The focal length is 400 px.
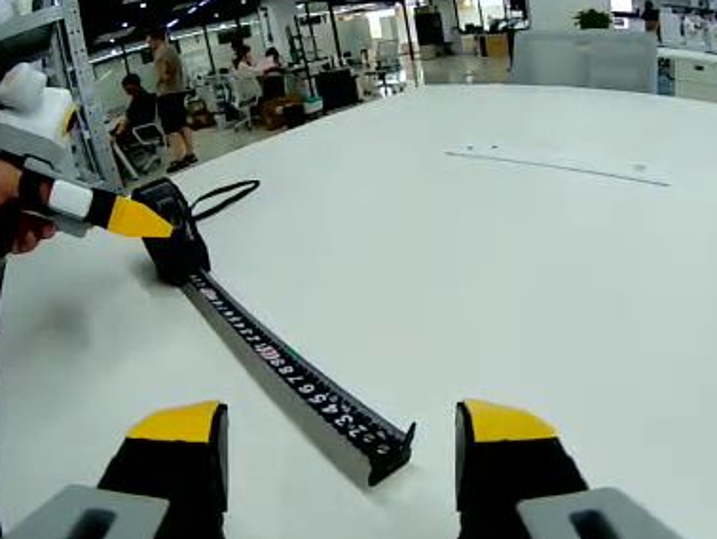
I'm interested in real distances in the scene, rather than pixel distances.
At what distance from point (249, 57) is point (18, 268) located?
17.247ft

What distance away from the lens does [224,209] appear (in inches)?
18.48

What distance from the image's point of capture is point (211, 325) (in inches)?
10.67

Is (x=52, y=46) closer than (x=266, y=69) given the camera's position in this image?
Yes

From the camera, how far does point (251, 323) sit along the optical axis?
0.254 metres

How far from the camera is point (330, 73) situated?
4.415 m

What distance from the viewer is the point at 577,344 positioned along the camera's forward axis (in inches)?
7.74

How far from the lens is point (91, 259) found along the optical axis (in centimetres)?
41.1

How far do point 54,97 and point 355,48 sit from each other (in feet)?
17.527

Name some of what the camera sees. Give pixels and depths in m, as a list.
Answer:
- case [171,247]: 0.312 m

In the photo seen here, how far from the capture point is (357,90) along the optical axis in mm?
4588

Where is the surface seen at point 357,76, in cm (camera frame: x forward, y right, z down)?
(461.6, 0.1, -239.6)

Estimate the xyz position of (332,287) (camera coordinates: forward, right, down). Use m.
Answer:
(0.290, -0.018, 0.013)

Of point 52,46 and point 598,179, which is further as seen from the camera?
point 52,46

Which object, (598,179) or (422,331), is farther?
(598,179)

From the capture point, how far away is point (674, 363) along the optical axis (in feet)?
0.534

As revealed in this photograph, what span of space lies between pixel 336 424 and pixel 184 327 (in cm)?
15.6

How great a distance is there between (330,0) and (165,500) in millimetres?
5904
